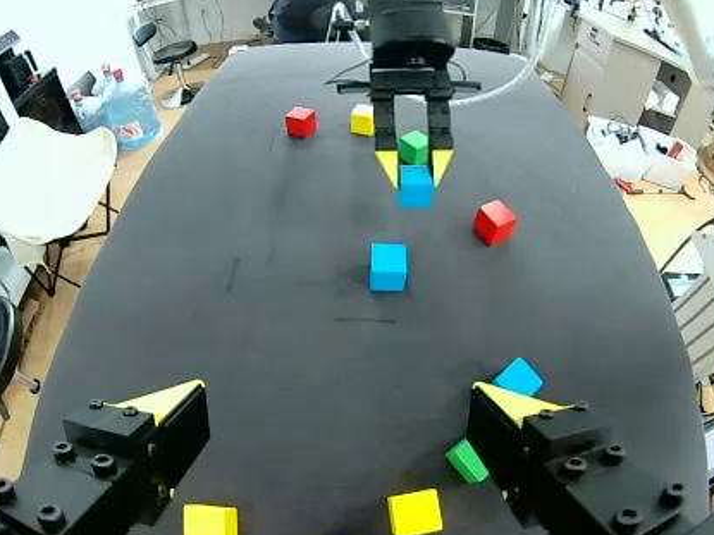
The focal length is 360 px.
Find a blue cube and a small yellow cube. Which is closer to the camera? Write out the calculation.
Blue cube: pixel (386, 255), depth ≈ 31.4 cm
Small yellow cube: pixel (210, 527), depth ≈ 17.9 cm
Depths: 17.9 < 31.4
Answer: small yellow cube
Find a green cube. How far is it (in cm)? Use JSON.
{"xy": [463, 458], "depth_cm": 20.6}
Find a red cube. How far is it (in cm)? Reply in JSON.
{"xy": [494, 222], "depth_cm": 33.1}
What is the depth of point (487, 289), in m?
0.321
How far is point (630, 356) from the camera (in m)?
0.260
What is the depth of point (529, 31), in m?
1.971
